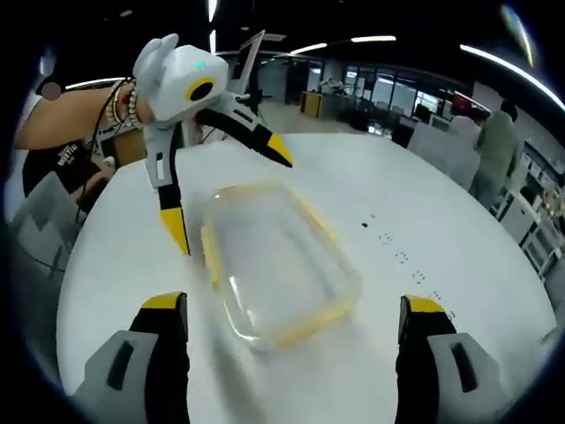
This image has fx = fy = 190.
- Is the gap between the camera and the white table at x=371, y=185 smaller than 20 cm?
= no
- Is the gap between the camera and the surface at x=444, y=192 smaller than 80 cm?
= yes
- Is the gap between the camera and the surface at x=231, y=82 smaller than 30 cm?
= no
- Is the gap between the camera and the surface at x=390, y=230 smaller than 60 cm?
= yes
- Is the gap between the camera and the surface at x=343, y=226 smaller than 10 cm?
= no
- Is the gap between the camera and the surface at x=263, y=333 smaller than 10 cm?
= no
